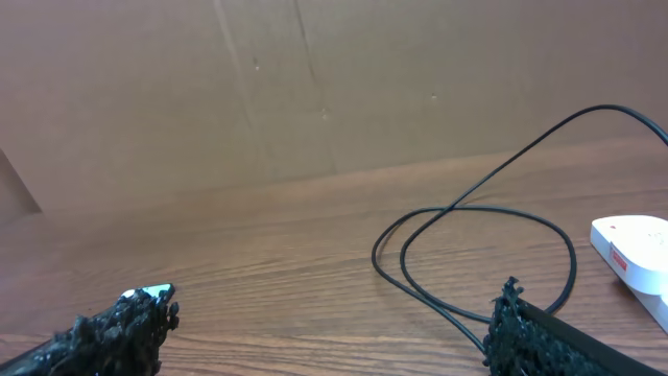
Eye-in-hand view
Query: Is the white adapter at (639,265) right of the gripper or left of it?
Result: right
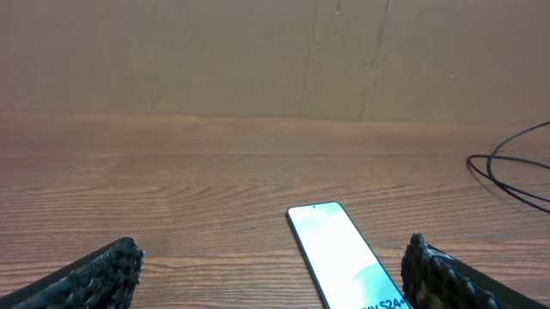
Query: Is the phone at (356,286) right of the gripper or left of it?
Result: right
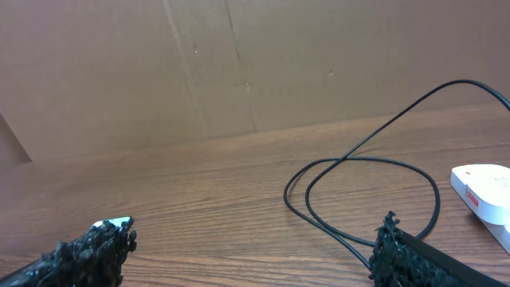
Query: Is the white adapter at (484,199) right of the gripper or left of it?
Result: right
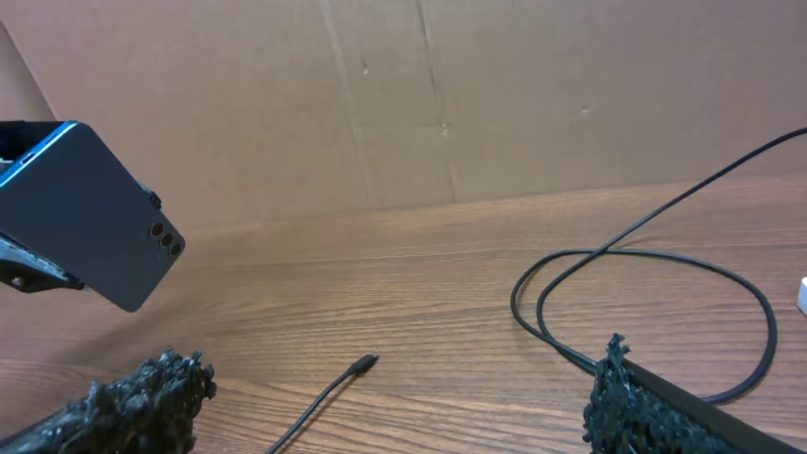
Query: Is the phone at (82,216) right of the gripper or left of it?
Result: left
